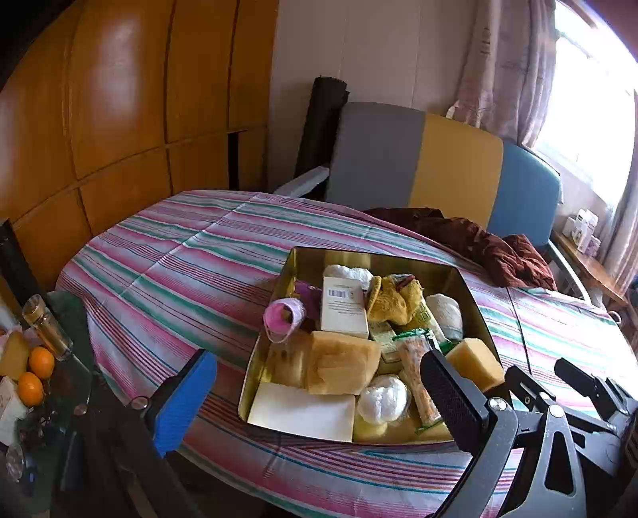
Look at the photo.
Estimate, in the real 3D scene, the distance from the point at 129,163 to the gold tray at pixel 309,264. ~28.3 inches.
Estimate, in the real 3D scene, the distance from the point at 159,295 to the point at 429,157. ~41.1 inches.
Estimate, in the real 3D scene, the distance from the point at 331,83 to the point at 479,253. ~41.3 inches.
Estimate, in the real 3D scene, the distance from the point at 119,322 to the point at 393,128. ~44.0 inches.
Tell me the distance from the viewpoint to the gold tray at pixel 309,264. ~15.4 inches.
